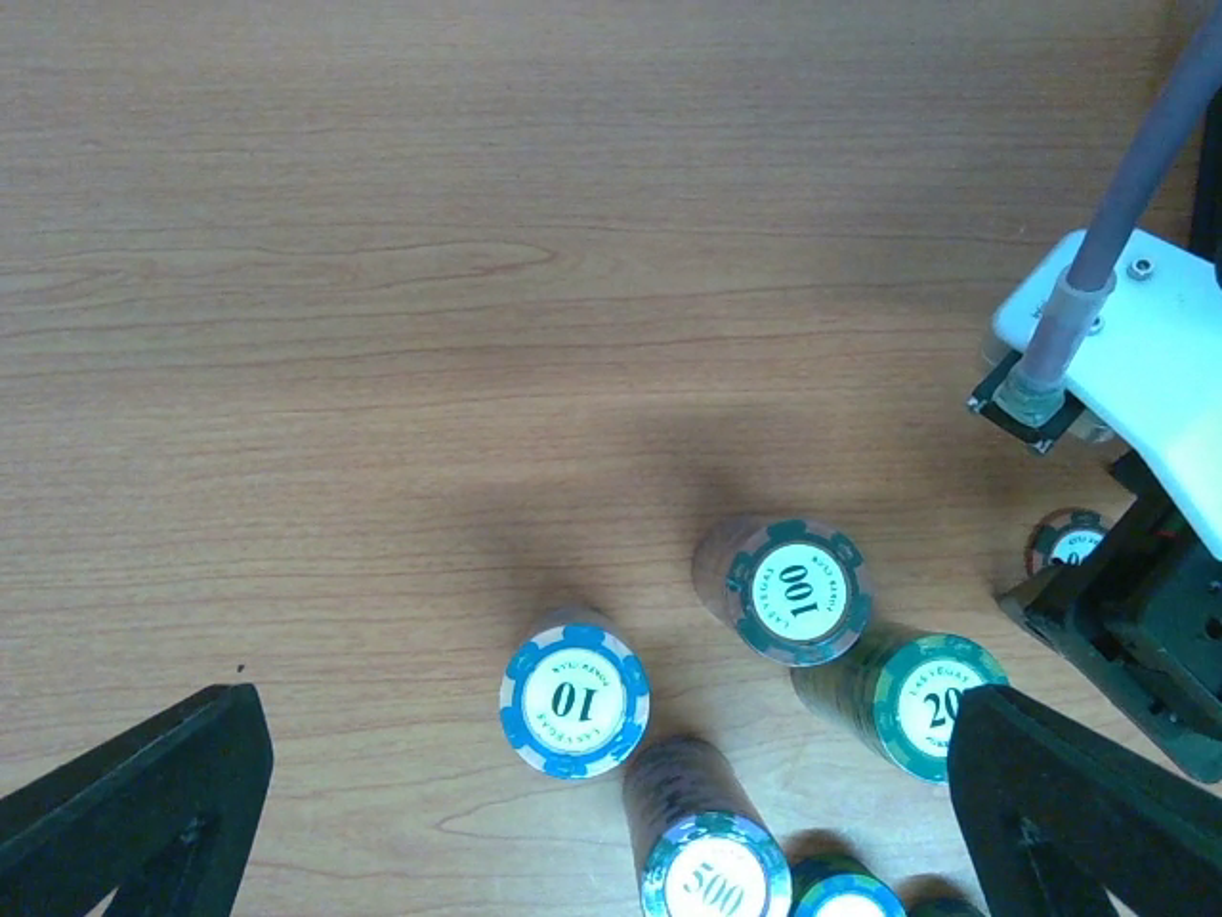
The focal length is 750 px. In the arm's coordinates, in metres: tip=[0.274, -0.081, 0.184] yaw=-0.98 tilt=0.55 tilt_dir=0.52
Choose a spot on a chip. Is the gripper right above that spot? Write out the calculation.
Chip: pixel (575, 686)
Going straight down, the gripper lands at: (591, 639)
Error right in the image ≈ -0.004 m
Error up in the image ≈ -0.013 m
Image right, in the arm's axes = (cos(yaw), sin(yaw)) = (cos(-0.98), sin(-0.98)) = (0.557, -0.830)
Image up, in the arm's axes = (-sin(yaw), cos(yaw)) = (0.830, 0.557)
Move = error right × image right + error up × image up = -0.004 × (0.557, -0.830) + (-0.013) × (0.830, 0.557) = (-0.013, -0.004) m
Target = tip + move = (0.274, -0.081) + (-0.013, -0.004) = (0.261, -0.085) m
Distance to move = √((-0.013)² + (-0.004)²) = 0.014 m
Lined up (within 0.02 m)? 0.014 < 0.02, so yes
